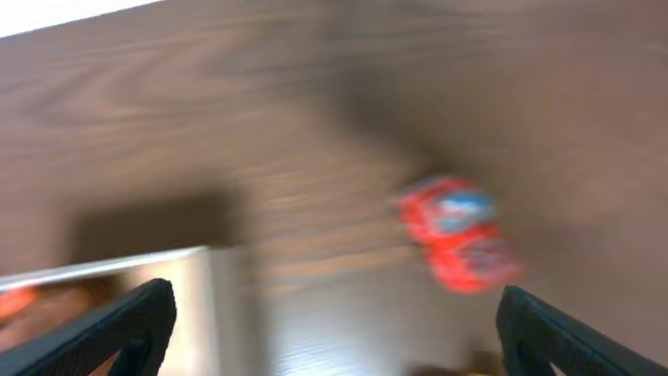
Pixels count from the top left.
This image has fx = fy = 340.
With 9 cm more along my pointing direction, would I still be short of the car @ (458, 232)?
Yep
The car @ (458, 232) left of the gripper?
Nope
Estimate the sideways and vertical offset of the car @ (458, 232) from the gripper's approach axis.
Right 10.3 cm; down 7.7 cm
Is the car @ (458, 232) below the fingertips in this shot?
Nope
